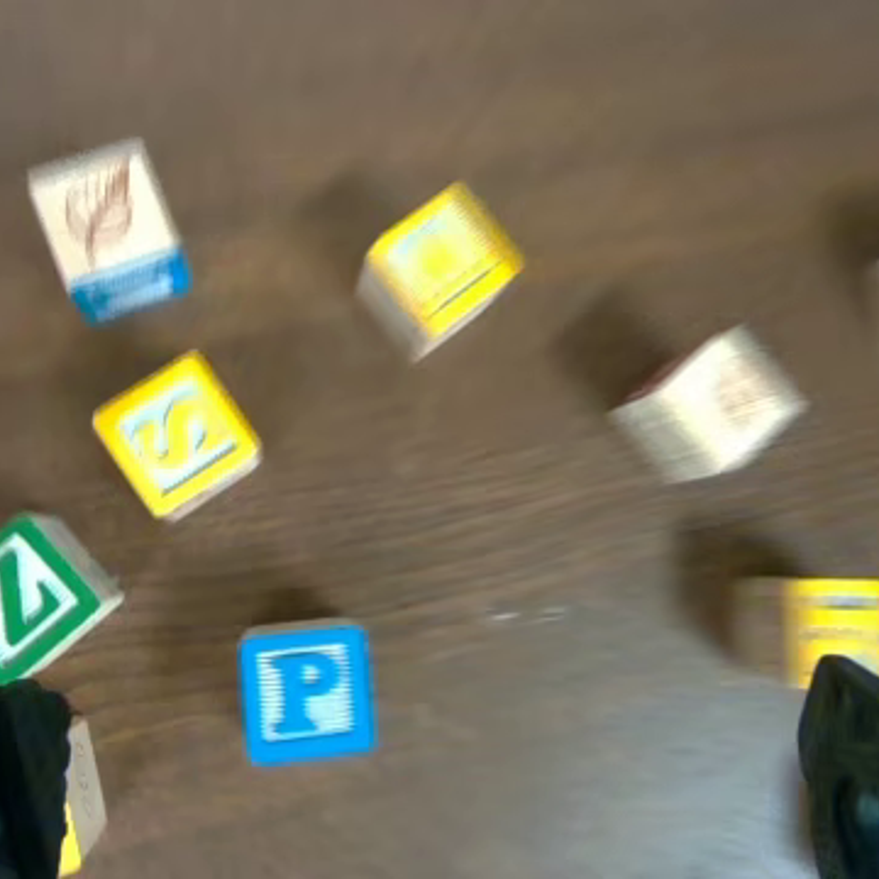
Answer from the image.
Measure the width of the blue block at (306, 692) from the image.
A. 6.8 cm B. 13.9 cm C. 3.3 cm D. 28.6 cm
C

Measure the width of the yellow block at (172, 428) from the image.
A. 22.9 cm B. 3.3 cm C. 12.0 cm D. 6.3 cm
B

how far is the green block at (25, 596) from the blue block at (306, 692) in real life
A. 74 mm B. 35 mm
A

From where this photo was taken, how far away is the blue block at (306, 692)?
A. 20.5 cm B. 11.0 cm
A

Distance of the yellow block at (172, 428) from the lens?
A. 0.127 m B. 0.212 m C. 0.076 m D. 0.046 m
B

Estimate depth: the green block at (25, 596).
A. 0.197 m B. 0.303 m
A

